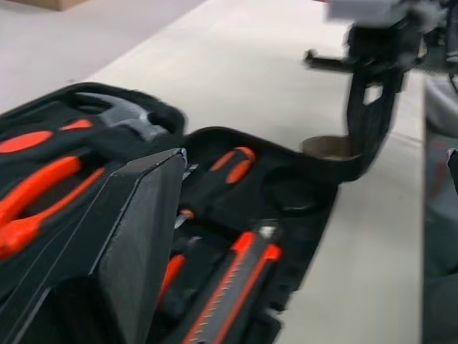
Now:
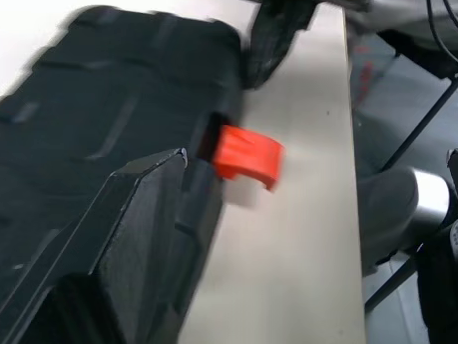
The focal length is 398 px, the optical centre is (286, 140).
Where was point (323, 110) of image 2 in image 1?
[394, 201]
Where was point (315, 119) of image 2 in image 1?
[386, 209]
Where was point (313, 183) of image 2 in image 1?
[377, 271]
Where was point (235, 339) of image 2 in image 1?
out of view
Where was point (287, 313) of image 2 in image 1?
out of view
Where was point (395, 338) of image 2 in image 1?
out of view
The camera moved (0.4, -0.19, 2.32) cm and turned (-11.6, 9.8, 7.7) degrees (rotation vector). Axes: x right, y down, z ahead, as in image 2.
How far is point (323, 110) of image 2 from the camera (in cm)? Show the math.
Match in image 1: (394, 201)
Lens distortion: small
Corrected for the turn = (394, 201) rotated by (11.6, -9.8, -7.7) degrees = (325, 109)
Parallax in x = 325 - 323 = 2 px, too small to triangulate
Estimated depth: about 32.4 cm
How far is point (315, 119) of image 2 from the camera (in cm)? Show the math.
Match in image 1: (386, 209)
Lens distortion: small
Corrected for the turn = (386, 209) rotated by (11.6, -9.8, -7.7) degrees = (318, 118)
Parallax in x = 318 - 315 = 3 px, too small to triangulate
Estimated depth: about 31.6 cm
